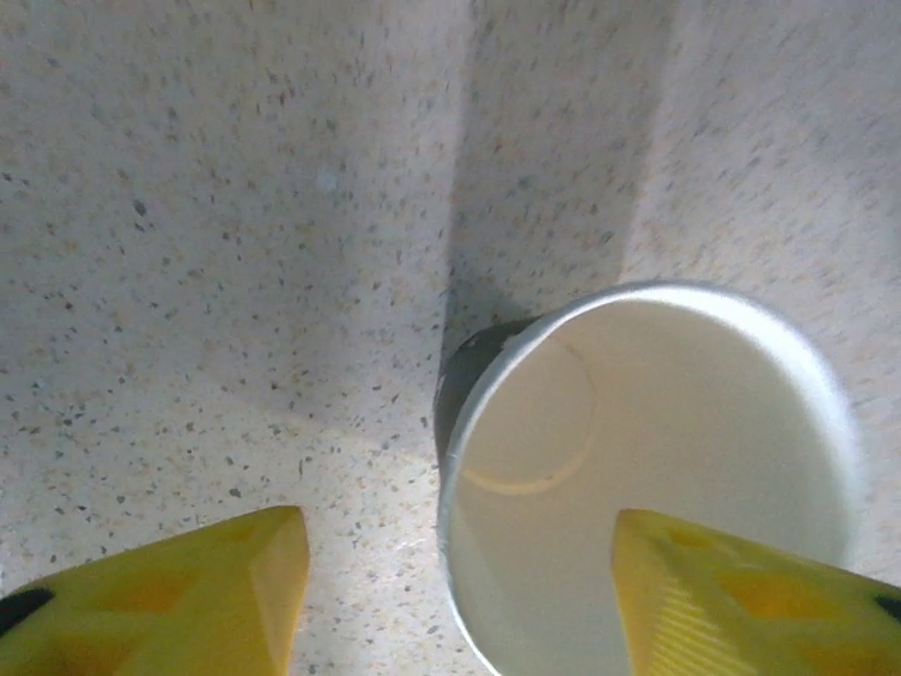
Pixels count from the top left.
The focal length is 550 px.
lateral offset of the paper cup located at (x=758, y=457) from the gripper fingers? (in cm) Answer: 7.2 centimetres to the right
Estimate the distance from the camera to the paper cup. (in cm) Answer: ~13.1 centimetres
